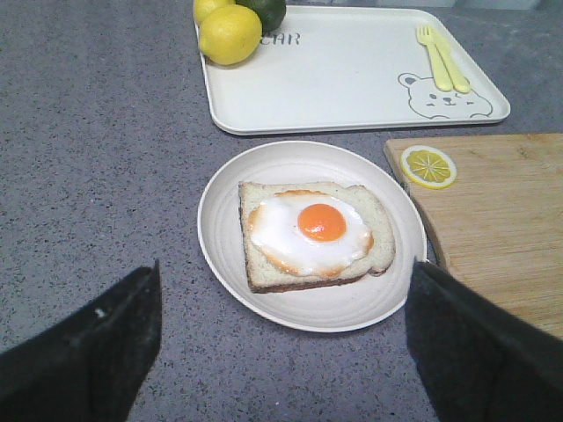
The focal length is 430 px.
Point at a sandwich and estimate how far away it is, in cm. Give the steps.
Location: (317, 232)
Edge pixels: (243, 237), (392, 237)
Span in the image = 392 - 243 = 149 px
Actual span ~ 13.3 cm
Distance from the camera = focal length * actual span / span in the image = 430 * 13.3 / 149 = 38.4 cm
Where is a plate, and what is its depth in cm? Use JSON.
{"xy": [221, 221], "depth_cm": 38.5}
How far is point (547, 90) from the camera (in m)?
0.611
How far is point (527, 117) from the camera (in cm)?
56.4
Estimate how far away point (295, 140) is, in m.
0.474
